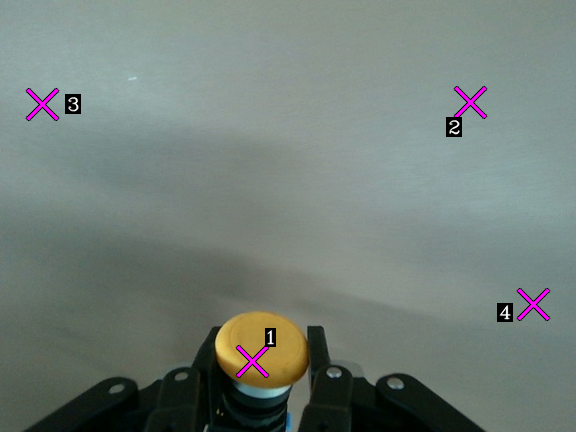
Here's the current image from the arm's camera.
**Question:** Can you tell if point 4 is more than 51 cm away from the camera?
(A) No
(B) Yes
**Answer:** A

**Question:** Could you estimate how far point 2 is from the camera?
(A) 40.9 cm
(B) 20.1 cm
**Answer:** B

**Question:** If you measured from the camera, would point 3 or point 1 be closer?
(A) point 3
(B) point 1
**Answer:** B

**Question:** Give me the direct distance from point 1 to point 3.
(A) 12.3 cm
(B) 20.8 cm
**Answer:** B

